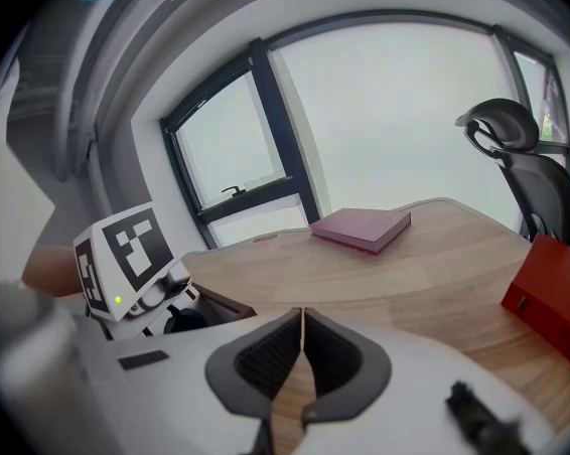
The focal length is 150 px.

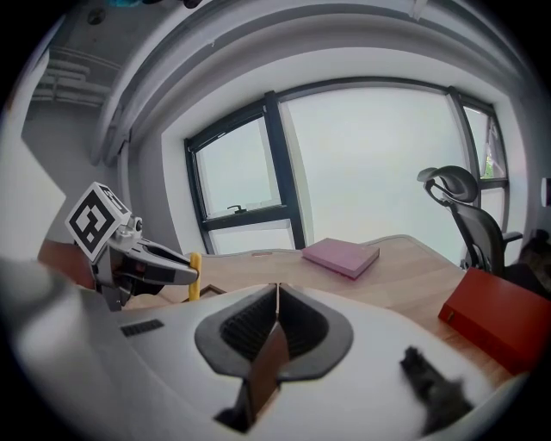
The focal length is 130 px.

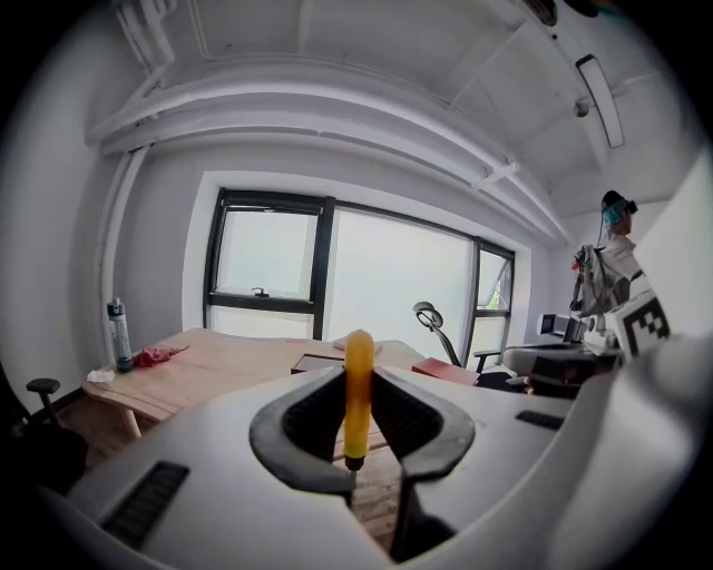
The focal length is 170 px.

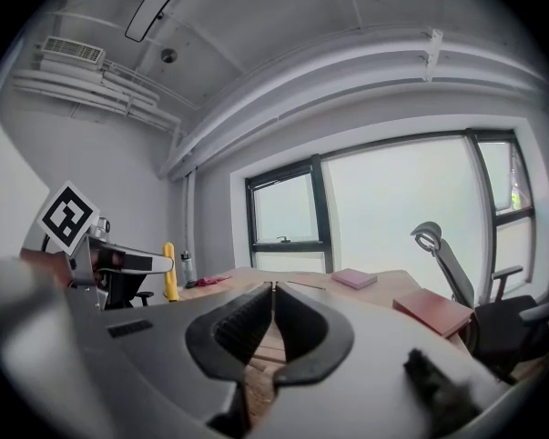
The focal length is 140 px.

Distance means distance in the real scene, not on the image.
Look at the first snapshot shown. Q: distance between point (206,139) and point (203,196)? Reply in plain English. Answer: Just about 17.5 in.
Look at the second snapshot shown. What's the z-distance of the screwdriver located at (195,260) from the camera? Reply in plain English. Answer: About 6.9 in from the camera.
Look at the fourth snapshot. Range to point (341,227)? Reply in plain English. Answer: Roughly 48.9 in from the viewpoint.
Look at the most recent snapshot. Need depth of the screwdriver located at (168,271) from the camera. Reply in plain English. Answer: I'd estimate 6.8 in.
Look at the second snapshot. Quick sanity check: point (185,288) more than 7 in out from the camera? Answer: yes
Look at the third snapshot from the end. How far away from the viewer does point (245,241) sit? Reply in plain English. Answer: I'd say 44.8 in.
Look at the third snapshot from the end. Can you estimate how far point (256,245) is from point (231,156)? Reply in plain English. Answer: approx 31.7 in
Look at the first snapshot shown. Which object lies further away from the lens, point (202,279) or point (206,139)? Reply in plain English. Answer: That would be point (206,139).
